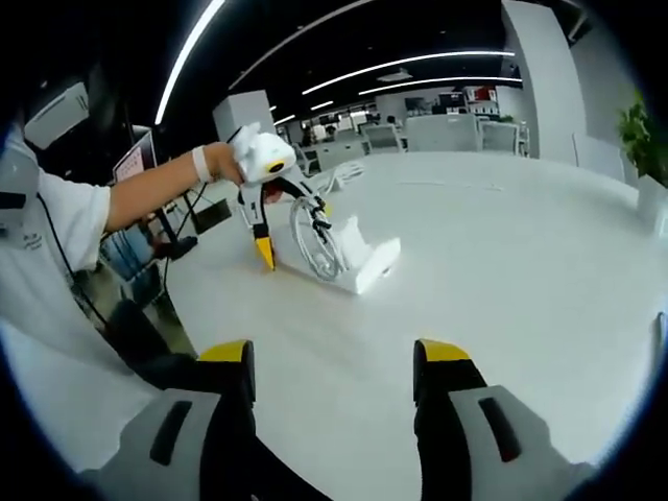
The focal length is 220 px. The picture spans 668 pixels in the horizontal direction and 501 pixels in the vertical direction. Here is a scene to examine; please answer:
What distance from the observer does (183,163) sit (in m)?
0.277

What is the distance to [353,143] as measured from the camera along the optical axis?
2.675m

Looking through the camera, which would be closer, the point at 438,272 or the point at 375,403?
the point at 375,403

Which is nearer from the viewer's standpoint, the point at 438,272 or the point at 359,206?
the point at 438,272

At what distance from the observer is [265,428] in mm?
117

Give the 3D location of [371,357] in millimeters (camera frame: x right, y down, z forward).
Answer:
(30, 87, 160)

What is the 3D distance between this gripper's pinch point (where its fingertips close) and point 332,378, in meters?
0.052

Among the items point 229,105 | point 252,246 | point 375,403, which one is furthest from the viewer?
point 229,105

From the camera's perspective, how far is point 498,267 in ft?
0.657

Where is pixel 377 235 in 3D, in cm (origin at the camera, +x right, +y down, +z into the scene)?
(6.6, -2.2, 33.2)

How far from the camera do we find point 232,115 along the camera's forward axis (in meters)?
3.844

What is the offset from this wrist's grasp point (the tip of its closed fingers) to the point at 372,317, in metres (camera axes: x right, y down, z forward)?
(0.024, 0.008, 0.070)

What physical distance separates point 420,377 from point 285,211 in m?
0.526

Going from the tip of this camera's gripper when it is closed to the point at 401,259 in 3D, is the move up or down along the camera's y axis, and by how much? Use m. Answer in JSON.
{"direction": "up", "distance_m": 0.043}

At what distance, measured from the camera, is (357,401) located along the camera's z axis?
0.129m

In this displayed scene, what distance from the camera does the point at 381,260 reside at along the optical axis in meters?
0.251

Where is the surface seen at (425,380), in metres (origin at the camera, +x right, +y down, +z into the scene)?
(0.037, 0.054, 0.073)

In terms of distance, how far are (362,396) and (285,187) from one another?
0.299m

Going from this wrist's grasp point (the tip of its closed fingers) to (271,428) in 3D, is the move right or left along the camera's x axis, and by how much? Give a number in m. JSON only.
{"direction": "left", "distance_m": 0.057}

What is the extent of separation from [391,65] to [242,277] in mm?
5858

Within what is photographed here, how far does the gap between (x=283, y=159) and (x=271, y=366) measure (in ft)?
0.777

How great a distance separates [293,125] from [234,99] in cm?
177.2

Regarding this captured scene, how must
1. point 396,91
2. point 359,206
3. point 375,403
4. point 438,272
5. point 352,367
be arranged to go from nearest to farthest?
point 375,403, point 352,367, point 438,272, point 359,206, point 396,91

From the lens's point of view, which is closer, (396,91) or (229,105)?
(229,105)

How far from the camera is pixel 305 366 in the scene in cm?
16.5

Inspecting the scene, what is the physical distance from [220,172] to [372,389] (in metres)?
0.341

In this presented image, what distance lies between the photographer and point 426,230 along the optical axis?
0.312 metres
